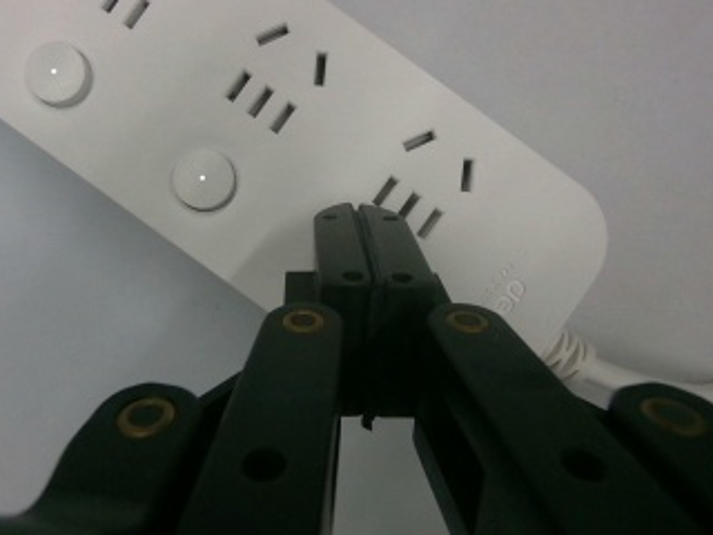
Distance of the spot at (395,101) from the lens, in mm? 113 millimetres
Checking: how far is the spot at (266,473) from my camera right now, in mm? 53 millimetres
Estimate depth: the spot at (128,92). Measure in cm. 10.8 centimetres
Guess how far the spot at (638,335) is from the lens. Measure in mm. 149 millimetres
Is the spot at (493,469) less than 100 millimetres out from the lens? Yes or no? yes
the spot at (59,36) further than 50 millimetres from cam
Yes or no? yes
